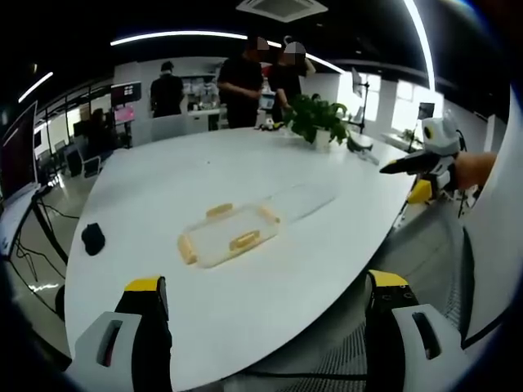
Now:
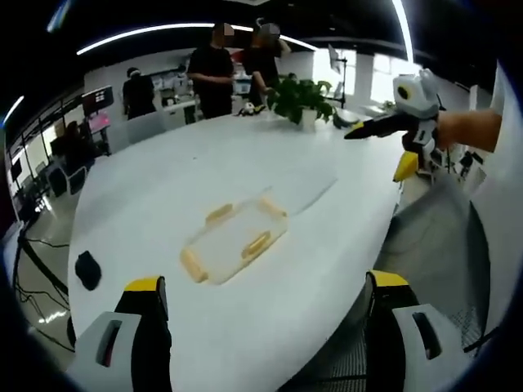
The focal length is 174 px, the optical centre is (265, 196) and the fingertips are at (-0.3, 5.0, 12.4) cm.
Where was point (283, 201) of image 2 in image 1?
[280, 209]
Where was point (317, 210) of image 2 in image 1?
[311, 221]
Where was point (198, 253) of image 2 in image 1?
[194, 239]
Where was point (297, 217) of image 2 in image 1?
[291, 225]
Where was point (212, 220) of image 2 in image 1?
[212, 215]
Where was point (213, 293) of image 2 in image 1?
[200, 276]
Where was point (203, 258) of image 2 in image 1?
[196, 244]
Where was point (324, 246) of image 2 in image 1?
[310, 252]
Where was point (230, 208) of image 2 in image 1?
[230, 208]
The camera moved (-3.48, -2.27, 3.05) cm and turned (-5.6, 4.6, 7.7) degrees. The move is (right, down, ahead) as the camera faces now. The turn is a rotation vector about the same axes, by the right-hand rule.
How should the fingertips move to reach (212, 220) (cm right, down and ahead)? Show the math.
In image 1: (212, 215)
Lens distortion: small
Corrected for the turn = (212, 215) rotated by (5.6, -4.6, -7.7) degrees = (199, 206)
Parallax in y = 206 − 220 = -14 px
Pixels from centre = 206 − 196 = 10 px
Depth = (focal length × move down − pixels from centre × move ahead) / parallax = (174 × (-2.27) − 10 × 3.05) / (-14) = (-394.98 − 30.5) / (-14) = -425.48 / (-14) = 30.4 cm
Right of the camera ≈ -9.8 cm
Down from the camera ≈ 4.2 cm
Offset = (right, down, depth) − fingertips = (-9.8, 4.2, 30.4) − (-0.3, 5.0, 12.4) = (-9.5, -0.8, 18.0) cm
Is that point where the fingertips would close? no
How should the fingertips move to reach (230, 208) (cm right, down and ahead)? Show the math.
In image 1: (230, 208)
Lens distortion: small
Corrected for the turn = (230, 208) rotated by (5.6, -4.6, -7.7) degrees = (216, 197)
Parallax in x = 216 − 230 = -14 px
Pixels from centre = 216 − 265 = -49 px
Depth = (focal length × move right − pixels from centre × move ahead) / parallax = (174 × (-3.48) − (-49) × 3.05) / (-14) = (-605.52 − (-149.45)) / (-14) = -456.07 / (-14) = 32.6 cm
Right of the camera ≈ -6.7 cm
Down from the camera ≈ 2.3 cm
Offset = (right, down, depth) − fingertips = (-6.7, 2.3, 32.6) − (-0.3, 5.0, 12.4) = (-6.4, -2.7, 20.2) cm
Is that point where the fingertips would close? no
